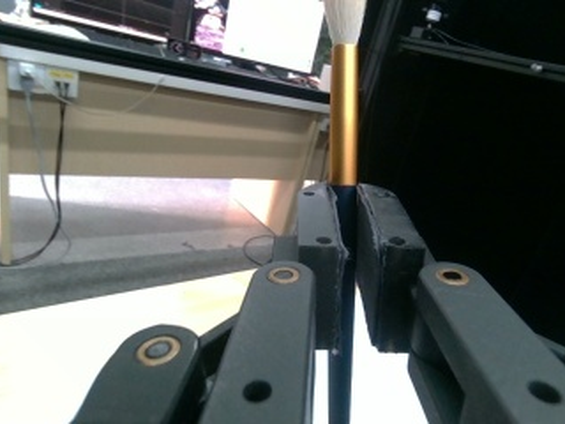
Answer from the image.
> I need the depth offset of point (271, 177) relative to point (67, 341), please.
(1) 1.52 metres
(2) 2.85 metres
(3) 10.03 metres
(4) 5.35 metres
1
> How far is point (511, 75) from where the picture was taken?
(1) 1.04 metres
(2) 0.73 metres
1
> Guess how far point (163, 136) is from the lens.
(1) 0.77 metres
(2) 0.22 metres
(3) 1.45 metres
(4) 0.41 metres
3
